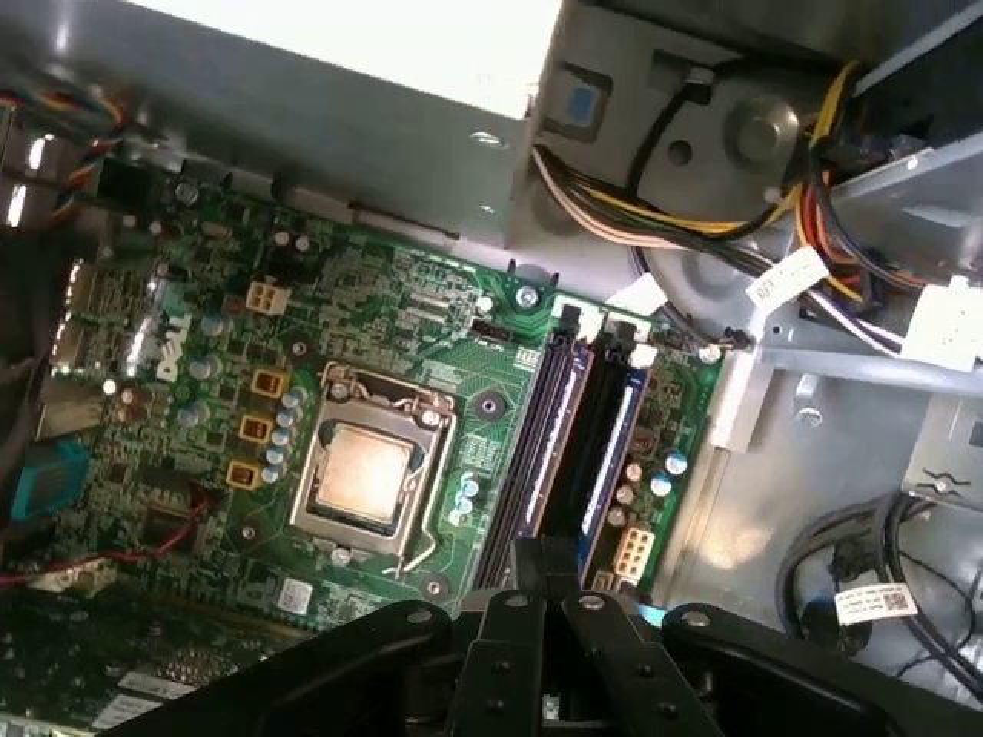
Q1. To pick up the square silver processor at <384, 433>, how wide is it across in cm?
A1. 5.1

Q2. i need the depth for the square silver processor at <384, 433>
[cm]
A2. 22.8

